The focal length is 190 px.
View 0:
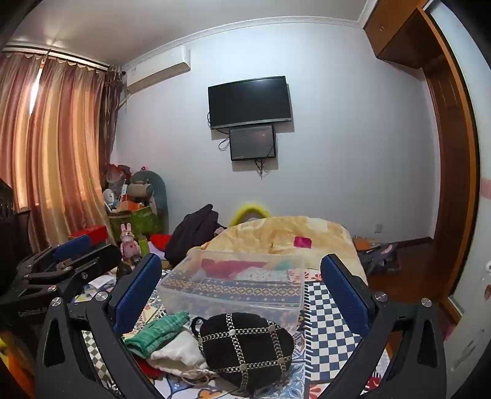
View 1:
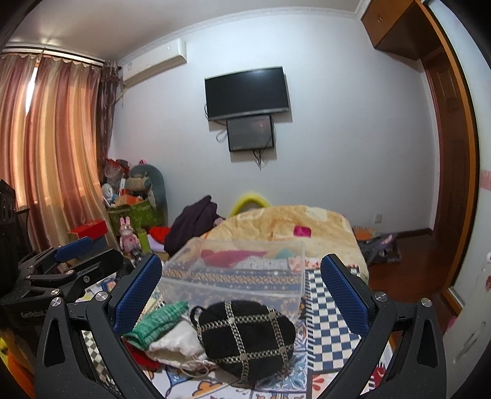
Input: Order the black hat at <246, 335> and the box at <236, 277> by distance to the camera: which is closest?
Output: The black hat.
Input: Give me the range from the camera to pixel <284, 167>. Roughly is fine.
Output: About 1631 mm.
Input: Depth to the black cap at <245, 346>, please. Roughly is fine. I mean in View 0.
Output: About 177 mm.
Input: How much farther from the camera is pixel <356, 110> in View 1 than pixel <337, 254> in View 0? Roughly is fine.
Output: 610 mm.
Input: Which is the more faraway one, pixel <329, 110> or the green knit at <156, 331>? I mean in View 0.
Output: Pixel <329, 110>.
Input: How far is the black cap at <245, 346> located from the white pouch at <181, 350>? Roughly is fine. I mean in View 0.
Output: About 89 mm.
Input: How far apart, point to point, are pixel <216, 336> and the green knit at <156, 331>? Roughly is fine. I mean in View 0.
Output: About 103 mm.
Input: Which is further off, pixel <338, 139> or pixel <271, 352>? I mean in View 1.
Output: Pixel <338, 139>.
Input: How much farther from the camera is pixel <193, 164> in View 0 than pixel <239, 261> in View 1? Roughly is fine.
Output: 1386 mm.
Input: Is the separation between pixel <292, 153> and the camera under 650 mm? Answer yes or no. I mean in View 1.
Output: No.
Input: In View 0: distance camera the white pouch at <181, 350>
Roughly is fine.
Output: About 189 mm.
